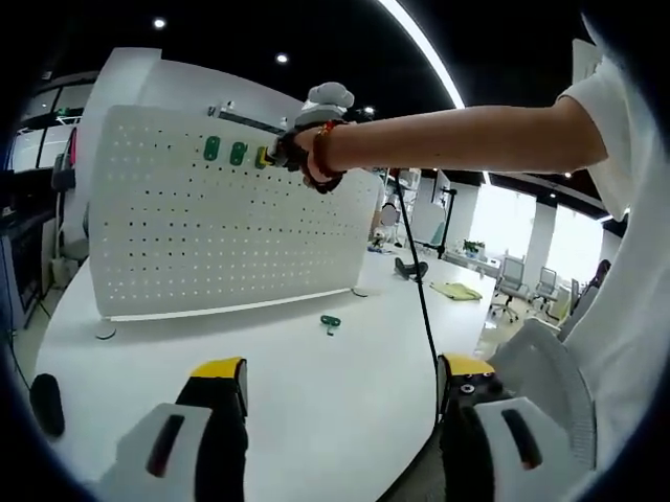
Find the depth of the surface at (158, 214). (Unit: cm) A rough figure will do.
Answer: 27 cm
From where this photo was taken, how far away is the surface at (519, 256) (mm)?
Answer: 4098 mm
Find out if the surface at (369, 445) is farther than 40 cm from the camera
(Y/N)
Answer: N
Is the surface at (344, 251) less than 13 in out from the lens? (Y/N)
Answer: N
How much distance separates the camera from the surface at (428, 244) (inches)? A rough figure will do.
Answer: 84 in
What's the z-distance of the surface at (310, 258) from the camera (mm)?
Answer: 548 mm
